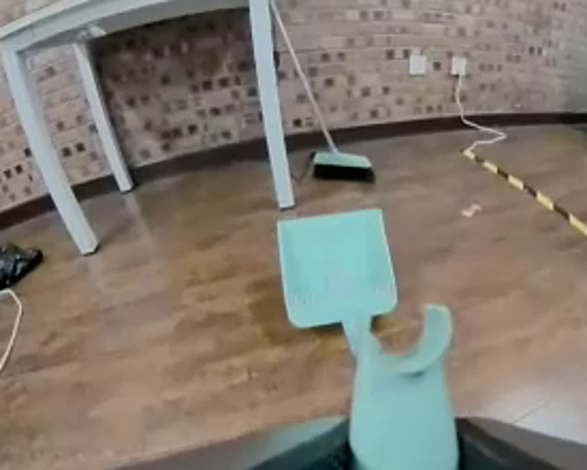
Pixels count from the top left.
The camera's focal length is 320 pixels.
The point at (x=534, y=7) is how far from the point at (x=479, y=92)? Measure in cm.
Looks like 63 cm.

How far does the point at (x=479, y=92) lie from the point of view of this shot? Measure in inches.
Its depth is about 61 in.

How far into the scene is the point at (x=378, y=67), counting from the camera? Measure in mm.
Roughly 1439 mm from the viewpoint.

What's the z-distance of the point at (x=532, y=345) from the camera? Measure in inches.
19 in.

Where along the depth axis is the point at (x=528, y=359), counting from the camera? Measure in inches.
18 in, roughly.

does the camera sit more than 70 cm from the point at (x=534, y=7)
Yes.

